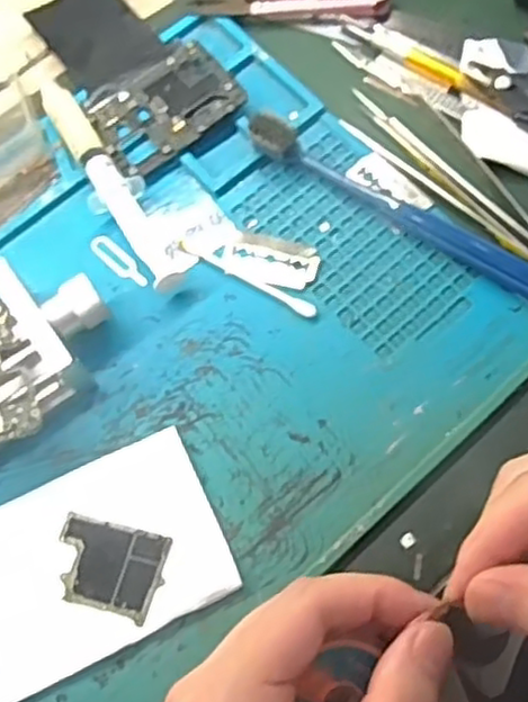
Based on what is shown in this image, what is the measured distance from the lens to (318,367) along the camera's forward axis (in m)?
0.32

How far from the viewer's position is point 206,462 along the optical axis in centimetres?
31.2

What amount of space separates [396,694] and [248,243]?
0.20 m

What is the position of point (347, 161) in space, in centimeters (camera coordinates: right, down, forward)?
(4.0, -8.9, 35.7)

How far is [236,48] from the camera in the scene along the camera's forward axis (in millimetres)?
382

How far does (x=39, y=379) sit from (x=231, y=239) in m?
0.10

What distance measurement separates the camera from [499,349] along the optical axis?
0.31 meters

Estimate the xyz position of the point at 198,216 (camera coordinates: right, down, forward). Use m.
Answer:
(-0.028, -0.060, 0.353)

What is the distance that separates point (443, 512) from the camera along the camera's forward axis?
0.970 ft

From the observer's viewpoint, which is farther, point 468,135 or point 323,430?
point 468,135

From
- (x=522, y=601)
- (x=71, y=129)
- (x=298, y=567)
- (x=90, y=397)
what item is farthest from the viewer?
(x=71, y=129)

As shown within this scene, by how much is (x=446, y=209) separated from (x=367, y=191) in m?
0.04

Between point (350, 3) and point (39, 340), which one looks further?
point (350, 3)

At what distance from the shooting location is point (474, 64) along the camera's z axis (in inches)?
14.02

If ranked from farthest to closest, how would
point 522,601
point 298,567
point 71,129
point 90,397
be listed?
point 71,129 > point 90,397 > point 298,567 > point 522,601

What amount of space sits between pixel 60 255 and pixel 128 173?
0.05m

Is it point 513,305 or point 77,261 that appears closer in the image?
point 513,305

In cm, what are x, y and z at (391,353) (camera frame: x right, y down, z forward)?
(5.5, 0.2, 32.1)

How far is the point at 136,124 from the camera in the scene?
372 millimetres

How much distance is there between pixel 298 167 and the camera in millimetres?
359

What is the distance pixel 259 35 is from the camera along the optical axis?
1.269ft

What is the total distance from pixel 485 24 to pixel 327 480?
245 millimetres

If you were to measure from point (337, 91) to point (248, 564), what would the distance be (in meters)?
0.23
